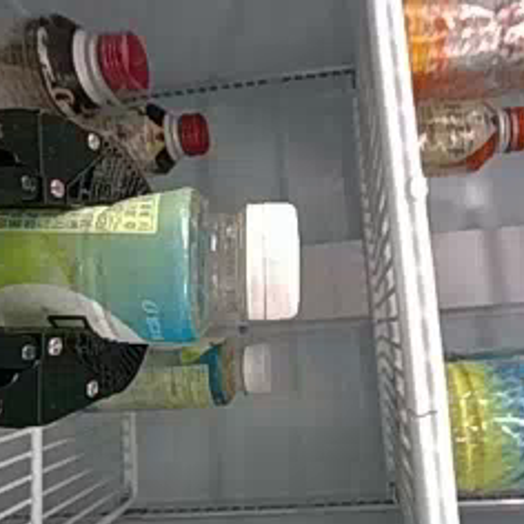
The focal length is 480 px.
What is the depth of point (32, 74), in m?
0.279
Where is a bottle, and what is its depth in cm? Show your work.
Location: (165, 271)
Endpoints: (101, 207), (101, 334)
Apparent span = 334 − 207 = 127 px
Actual span ≈ 4.0 cm
Depth = focal length × actual span ÷ apparent span = 480 × 4.0 ÷ 127 = 15.1 cm
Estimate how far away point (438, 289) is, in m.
0.517
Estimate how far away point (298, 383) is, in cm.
53.0
